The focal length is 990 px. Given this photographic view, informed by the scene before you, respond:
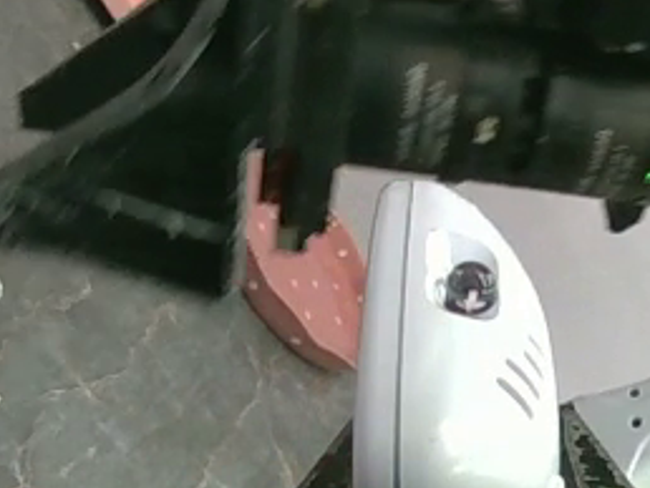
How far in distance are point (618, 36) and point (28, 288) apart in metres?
0.30

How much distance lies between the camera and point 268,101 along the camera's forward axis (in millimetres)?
253

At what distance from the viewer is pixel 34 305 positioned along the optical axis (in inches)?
17.96

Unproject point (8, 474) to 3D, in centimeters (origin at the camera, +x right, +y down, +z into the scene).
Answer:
(-11.7, 8.7, 38.7)

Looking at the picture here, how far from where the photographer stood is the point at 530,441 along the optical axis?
0.10 m

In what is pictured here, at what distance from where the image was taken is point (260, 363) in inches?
24.19

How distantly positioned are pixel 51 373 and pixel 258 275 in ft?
0.70

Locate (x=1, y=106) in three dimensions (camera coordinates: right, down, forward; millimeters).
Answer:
(-156, -67, 520)

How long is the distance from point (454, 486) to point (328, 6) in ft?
0.58

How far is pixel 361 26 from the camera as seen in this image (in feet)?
0.91

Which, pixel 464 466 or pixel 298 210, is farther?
pixel 298 210

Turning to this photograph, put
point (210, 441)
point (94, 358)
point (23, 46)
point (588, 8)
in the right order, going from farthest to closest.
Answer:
point (23, 46)
point (210, 441)
point (94, 358)
point (588, 8)

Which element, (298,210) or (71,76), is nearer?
(298,210)

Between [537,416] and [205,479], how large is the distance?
0.41 metres

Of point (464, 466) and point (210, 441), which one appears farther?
point (210, 441)

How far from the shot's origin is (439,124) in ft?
0.92

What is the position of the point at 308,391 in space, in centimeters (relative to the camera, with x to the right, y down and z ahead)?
(-0.9, 9.6, 65.0)

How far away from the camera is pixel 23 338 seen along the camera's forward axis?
438mm

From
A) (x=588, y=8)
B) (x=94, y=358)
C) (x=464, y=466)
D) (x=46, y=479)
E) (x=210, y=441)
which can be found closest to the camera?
(x=464, y=466)

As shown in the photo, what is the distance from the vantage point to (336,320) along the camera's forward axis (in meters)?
0.73

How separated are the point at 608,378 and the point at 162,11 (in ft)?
2.09

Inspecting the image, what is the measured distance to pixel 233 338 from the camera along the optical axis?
1.974ft

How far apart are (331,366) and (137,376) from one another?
0.21 meters
